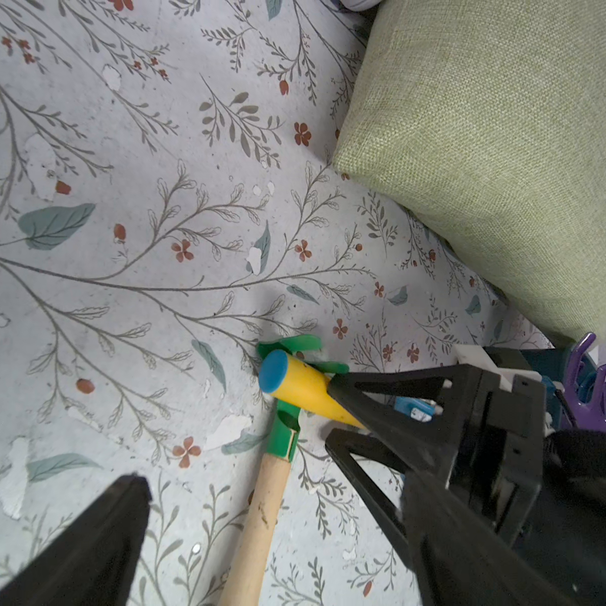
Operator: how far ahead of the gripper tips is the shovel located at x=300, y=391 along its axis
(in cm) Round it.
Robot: Approximately 9 cm.
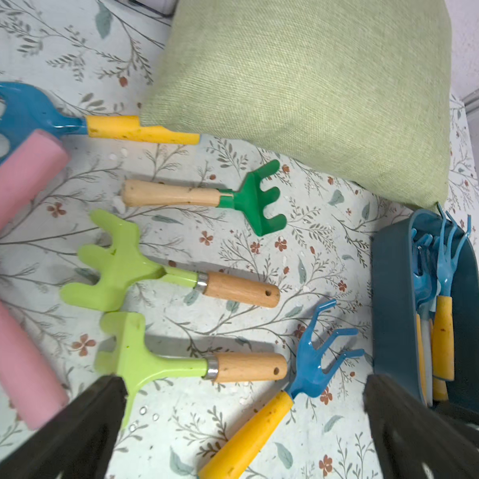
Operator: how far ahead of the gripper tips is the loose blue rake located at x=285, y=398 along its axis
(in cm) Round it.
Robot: Approximately 10 cm.
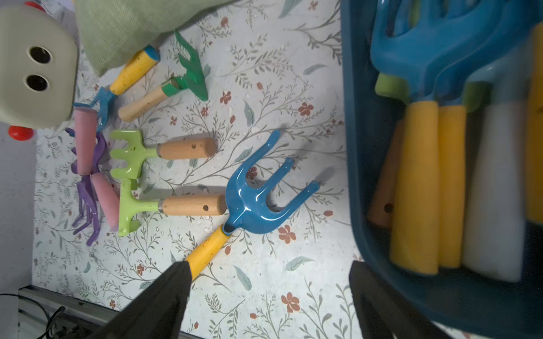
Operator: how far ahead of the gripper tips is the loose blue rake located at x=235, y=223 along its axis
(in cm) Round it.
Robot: Approximately 10 cm.
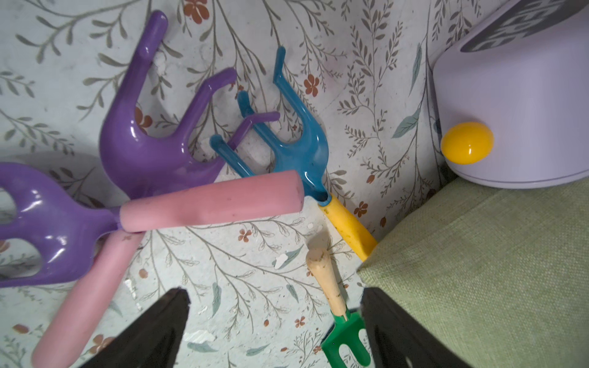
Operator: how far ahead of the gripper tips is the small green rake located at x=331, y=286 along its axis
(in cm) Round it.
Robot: Approximately 7 cm.
